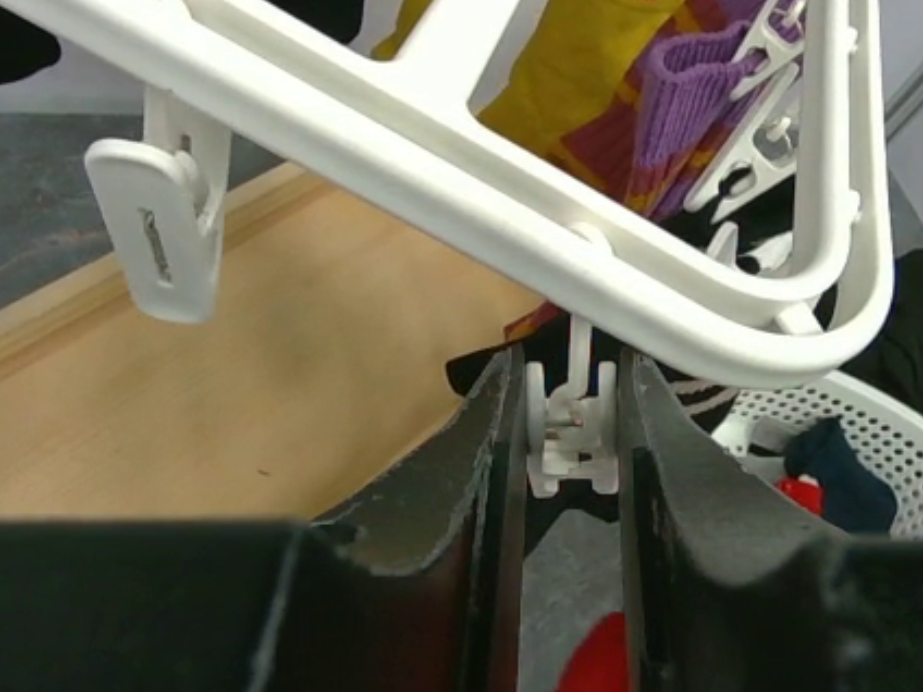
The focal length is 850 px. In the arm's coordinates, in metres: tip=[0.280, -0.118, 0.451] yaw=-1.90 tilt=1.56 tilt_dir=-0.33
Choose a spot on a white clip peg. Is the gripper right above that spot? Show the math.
White clip peg: pixel (160, 188)
Spot straight below the gripper: (575, 374)
Offset right in the image ≈ -0.074 m
Offset up in the image ≈ 0.018 m
Image right, in the arm's axes = (cos(yaw), sin(yaw)) = (cos(-1.90), sin(-1.90)) = (-0.323, -0.946)
Image up, in the arm's axes = (-sin(yaw), cos(yaw)) = (0.946, -0.323)
Move = offset right · image right + offset up · image up = -0.074 · (-0.323, -0.946) + 0.018 · (0.946, -0.323) = (0.041, 0.064) m
New position = tip + move = (0.280, -0.118) + (0.041, 0.064) = (0.321, -0.054) m
Distance to move = √(0.041² + 0.064²) = 0.076 m
Lined up (within 0.02 m)? 0.076 ≥ 0.02, so no
